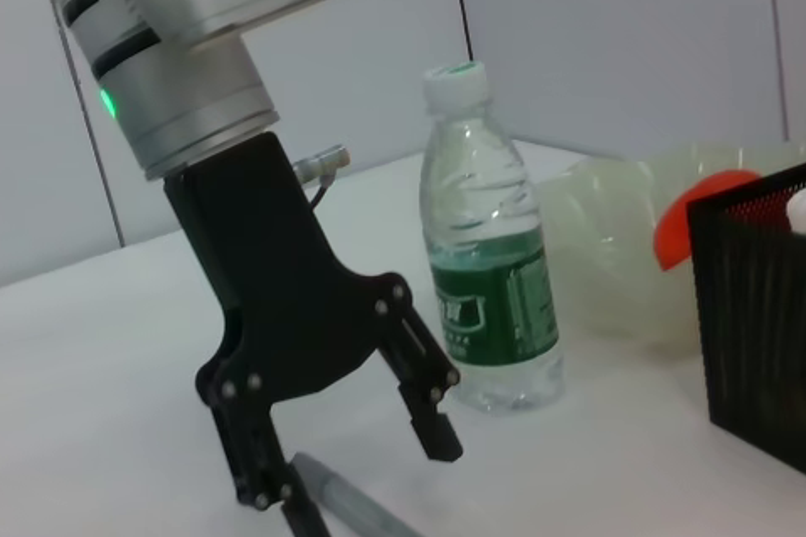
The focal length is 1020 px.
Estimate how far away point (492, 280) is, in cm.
51.2
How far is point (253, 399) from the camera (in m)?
0.373
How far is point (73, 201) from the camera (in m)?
0.949
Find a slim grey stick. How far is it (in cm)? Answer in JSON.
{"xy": [376, 527], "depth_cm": 44.7}
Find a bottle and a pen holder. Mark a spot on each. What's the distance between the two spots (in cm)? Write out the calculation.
Bottle: pixel (492, 276), depth ≈ 51.2 cm
Pen holder: pixel (766, 292), depth ≈ 42.4 cm
Offset in the image plane ≈ 9.6 cm
Depth offset = 51.2 - 42.4 = 8.8 cm
Straight-line distance = √(offset in the image plane² + depth offset²) = √(9.6² + 8.8²) = 13.0 cm
